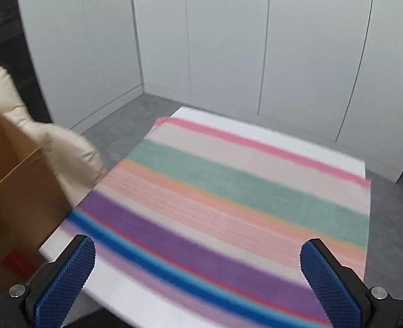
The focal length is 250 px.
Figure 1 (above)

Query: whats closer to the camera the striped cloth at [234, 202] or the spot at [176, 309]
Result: spot at [176, 309]
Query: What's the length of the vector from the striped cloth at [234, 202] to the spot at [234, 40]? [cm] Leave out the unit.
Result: 100.2
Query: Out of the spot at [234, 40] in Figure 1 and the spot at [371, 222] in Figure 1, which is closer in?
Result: spot at [371, 222] in Figure 1
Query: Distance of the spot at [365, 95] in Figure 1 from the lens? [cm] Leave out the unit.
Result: 94.0
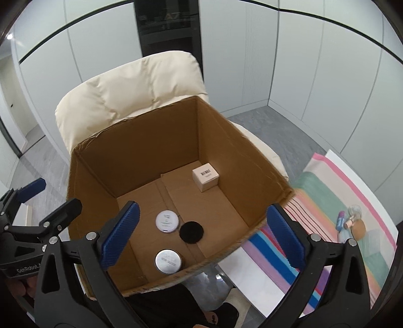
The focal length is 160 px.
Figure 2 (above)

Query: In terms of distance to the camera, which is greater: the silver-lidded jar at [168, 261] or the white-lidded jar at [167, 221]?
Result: white-lidded jar
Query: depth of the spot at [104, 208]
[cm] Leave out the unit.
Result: 28.9
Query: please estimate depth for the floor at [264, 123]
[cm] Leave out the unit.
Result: 126.0
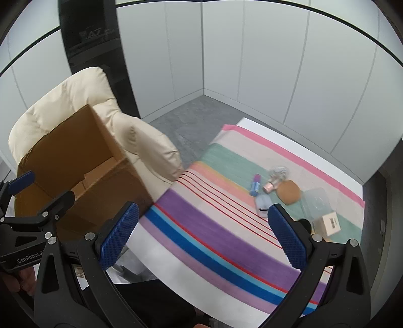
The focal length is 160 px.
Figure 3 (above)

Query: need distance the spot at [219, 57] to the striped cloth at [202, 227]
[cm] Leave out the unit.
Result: 133.7
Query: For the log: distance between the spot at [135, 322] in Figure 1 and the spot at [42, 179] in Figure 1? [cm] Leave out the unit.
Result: 27.2
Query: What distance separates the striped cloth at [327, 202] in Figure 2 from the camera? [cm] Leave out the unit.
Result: 30.7
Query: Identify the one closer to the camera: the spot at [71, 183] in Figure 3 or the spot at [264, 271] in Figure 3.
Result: spot at [264, 271] in Figure 3
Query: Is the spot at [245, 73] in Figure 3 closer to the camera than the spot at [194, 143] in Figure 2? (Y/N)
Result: N
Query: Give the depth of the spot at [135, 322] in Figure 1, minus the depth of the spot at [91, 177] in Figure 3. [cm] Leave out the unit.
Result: -11.4
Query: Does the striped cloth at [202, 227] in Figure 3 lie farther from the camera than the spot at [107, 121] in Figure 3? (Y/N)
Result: N
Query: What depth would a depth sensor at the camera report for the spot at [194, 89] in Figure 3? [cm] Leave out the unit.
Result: 144.7
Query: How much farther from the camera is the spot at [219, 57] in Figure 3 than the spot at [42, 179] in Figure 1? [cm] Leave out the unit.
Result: 79.1
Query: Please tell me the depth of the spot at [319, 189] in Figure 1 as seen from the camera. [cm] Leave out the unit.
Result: 47.7
